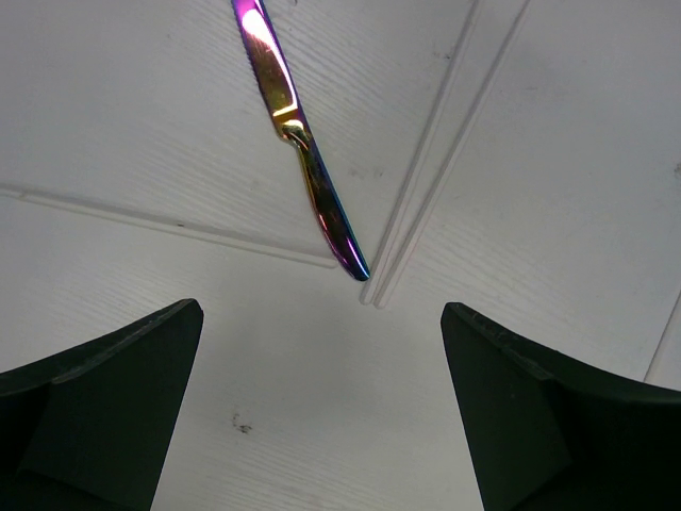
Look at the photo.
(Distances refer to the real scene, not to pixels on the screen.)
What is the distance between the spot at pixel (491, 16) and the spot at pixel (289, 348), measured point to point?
24.0 centimetres.
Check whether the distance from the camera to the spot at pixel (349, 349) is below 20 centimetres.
No.
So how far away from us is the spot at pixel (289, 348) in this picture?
27.2 centimetres.
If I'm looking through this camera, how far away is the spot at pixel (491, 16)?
24.8 centimetres.
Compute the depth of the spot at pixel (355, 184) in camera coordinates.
25.6 centimetres.
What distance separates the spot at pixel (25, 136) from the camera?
22.4 centimetres.
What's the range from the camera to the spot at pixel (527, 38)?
25.4 centimetres.
